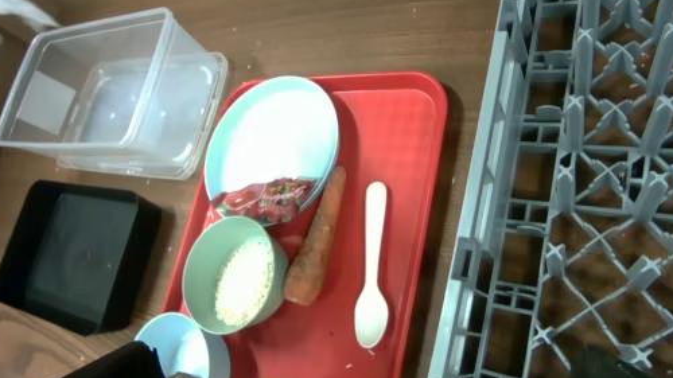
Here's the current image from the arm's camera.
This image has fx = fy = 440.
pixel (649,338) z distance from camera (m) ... 0.288
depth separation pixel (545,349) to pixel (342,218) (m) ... 0.131
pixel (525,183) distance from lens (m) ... 0.367
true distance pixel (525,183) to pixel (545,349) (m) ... 0.136
